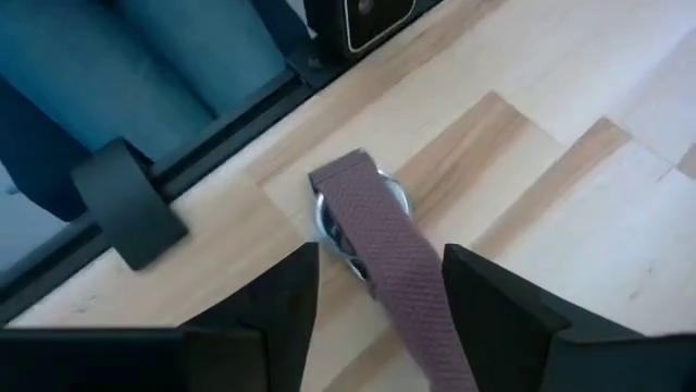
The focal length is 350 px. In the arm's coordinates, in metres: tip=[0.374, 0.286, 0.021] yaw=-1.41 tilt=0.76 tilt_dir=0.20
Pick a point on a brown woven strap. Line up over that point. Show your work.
Brown woven strap: at (379, 245)
Spot straight below the gripper: (380, 264)
Gap right in the image ≈ 0.000 m
Gap up in the image ≈ 0.006 m
Image right, in the arm's axes = (cos(yaw), sin(yaw)) = (cos(-1.41), sin(-1.41)) = (0.160, -0.987)
Image up, in the arm's axes = (-sin(yaw), cos(yaw)) = (0.987, 0.160)
Move = gap right × image right + gap up × image up = 0.000 × (0.160, -0.987) + 0.006 × (0.987, 0.160) = (0.006, 0.001) m
New position = tip + move = (0.374, 0.286) + (0.006, 0.001) = (0.380, 0.287) m
Distance to move = √(0.006² + 0.001²) = 0.006 m
Lined up already (within 0.02 m)? 0.006 < 0.02, so yes
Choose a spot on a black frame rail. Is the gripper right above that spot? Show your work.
Black frame rail: at (218, 130)
Spot straight below the gripper: (380, 264)
Gap right in the image ≈ -0.071 m
Gap up in the image ≈ 0.065 m
Image right, in the arm's axes = (cos(yaw), sin(yaw)) = (cos(-1.41), sin(-1.41)) = (0.160, -0.987)
Image up, in the arm's axes = (-sin(yaw), cos(yaw)) = (0.987, 0.160)
Move = gap right × image right + gap up × image up = -0.071 × (0.160, -0.987) + 0.065 × (0.987, 0.160) = (0.053, 0.080) m
New position = tip + move = (0.374, 0.286) + (0.053, 0.080) = (0.427, 0.366) m
Distance to move = √(0.053² + 0.080²) = 0.096 m
Lined up (within 0.02 m)? 0.096 ≥ 0.02, so no
